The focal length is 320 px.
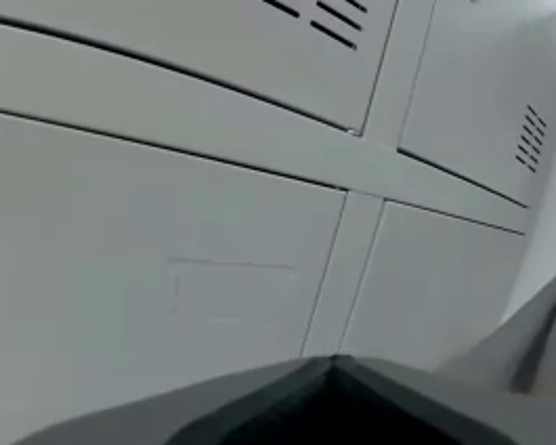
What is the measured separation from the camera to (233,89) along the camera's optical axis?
0.126m

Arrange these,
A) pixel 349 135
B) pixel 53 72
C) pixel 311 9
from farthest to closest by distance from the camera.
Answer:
pixel 349 135, pixel 311 9, pixel 53 72

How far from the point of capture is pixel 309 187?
0.506ft

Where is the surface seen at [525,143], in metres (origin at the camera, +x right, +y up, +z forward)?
(0.245, 0.078, 0.251)

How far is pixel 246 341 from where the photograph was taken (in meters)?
0.164

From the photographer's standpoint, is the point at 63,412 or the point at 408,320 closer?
the point at 63,412

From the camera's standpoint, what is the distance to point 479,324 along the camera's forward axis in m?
0.300

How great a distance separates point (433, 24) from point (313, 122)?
10.8cm

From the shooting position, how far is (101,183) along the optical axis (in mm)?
115

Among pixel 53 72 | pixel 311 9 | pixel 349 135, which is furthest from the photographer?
pixel 349 135

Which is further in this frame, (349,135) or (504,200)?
(504,200)

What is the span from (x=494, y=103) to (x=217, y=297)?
0.248m

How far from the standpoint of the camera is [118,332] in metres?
0.134

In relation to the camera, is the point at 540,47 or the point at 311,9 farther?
the point at 540,47

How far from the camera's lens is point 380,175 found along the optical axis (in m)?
0.173

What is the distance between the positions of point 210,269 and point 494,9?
0.902 ft

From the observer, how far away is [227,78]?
0.123 m

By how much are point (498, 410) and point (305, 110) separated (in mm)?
135

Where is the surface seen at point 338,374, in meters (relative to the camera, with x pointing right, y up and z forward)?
(0.018, -0.048, 0.093)

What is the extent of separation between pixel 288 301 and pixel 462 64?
19.4 centimetres

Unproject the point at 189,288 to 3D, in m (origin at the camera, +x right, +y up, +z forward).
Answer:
(-0.040, -0.030, 0.143)

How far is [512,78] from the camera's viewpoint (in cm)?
21.5

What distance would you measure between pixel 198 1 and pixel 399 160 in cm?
13.5
